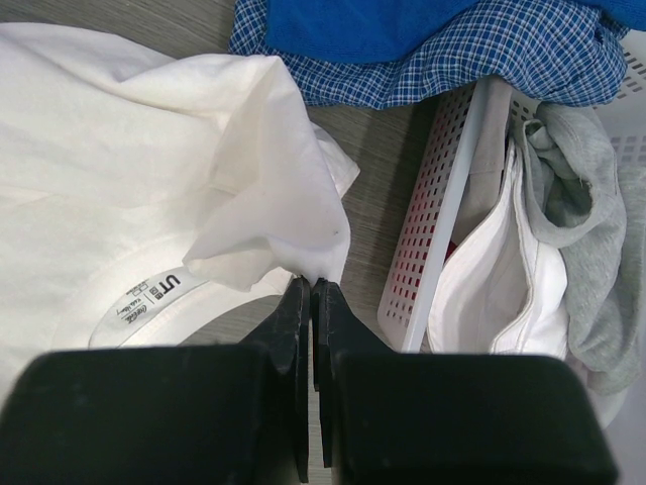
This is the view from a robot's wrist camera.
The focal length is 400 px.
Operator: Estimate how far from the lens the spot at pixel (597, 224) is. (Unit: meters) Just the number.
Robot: 0.291
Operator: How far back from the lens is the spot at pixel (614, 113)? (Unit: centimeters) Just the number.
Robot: 41.7
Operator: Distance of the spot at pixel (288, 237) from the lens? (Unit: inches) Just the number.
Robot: 6.5
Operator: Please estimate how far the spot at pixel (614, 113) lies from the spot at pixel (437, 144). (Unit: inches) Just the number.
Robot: 9.0
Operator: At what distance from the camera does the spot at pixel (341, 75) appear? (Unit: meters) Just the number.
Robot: 0.284
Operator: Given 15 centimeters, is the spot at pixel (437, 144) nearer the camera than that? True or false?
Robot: false
